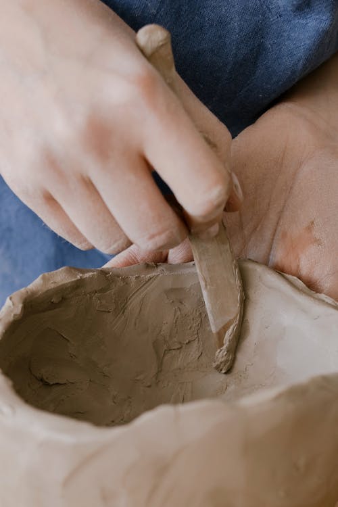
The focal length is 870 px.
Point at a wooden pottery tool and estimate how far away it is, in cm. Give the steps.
Pixel: (209, 249)
Edge pixels: (152, 24), (230, 365)
Size in the image = sqrt((230 - 152)^2 + (365 - 24)^2) = 350 px
Real size: about 14.5 cm
Distance = focal length * real size / size in the image = 870 * 14.5 / 350 = 36.0 cm
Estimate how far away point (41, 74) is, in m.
0.324
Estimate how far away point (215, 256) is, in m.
0.358
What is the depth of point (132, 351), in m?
0.382
